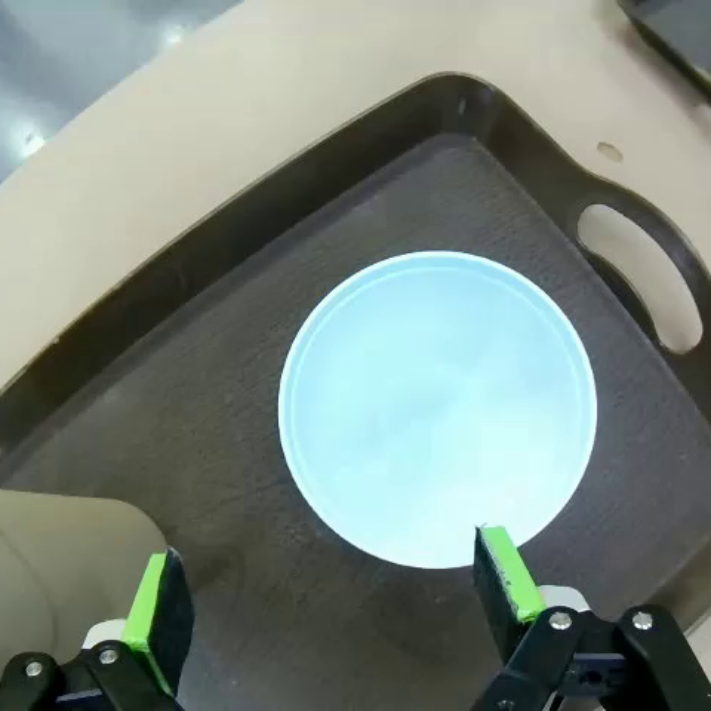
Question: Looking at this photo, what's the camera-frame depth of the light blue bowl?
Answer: It's 18.7 centimeters away.

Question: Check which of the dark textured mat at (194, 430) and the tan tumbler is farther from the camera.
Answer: The dark textured mat is more distant.

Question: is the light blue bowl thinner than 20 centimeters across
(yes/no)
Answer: Yes.

